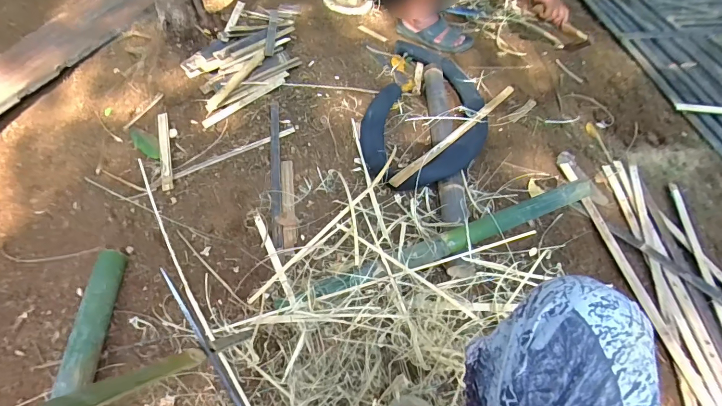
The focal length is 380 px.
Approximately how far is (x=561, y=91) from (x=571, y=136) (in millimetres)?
252

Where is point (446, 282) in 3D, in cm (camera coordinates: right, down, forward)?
(19.4, 18.0, 85.5)

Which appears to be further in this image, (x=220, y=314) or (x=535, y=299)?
(x=220, y=314)

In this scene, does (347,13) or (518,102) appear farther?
(347,13)

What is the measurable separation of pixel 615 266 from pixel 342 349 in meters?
0.685

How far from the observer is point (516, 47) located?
1.474m

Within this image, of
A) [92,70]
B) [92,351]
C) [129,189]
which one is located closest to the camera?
[92,351]

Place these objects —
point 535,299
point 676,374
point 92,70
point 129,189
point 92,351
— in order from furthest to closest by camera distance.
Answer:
1. point 92,70
2. point 129,189
3. point 676,374
4. point 92,351
5. point 535,299

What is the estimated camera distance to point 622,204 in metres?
1.024

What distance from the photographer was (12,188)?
3.074 ft

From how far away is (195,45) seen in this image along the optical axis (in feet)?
3.661

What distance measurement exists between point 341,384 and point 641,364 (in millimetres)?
484

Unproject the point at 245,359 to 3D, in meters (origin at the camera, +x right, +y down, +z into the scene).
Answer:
(-0.223, 0.303, 0.730)

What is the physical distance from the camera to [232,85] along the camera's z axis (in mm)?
1057

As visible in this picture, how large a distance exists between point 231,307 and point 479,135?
0.800 metres

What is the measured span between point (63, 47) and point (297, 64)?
0.758m

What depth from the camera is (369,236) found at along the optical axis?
2.850 feet

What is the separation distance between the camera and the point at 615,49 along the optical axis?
5.124 feet

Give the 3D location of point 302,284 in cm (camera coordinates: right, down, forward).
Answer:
(-12.5, 17.5, 81.1)

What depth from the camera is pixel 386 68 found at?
1.300 metres

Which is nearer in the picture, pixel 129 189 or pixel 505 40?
pixel 129 189

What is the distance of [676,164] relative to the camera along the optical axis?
117.5 cm

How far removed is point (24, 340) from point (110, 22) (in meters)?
1.068
